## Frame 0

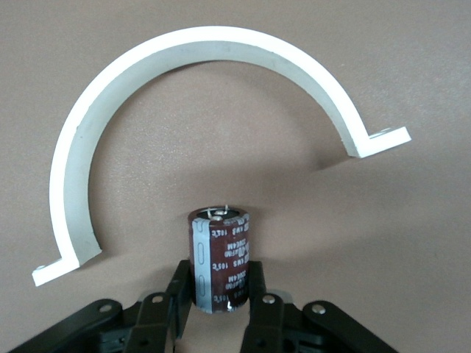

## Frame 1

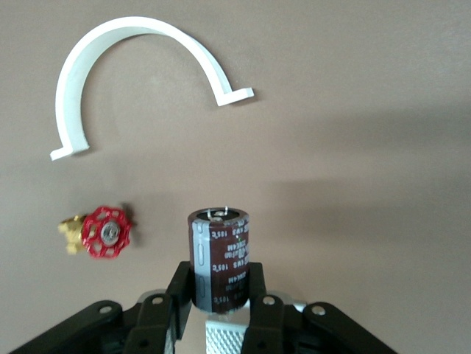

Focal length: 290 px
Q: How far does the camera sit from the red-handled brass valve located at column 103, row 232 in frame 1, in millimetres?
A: 264
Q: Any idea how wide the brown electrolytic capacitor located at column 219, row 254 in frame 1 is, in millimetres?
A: 28
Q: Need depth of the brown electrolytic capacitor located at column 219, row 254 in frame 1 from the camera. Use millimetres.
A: 128
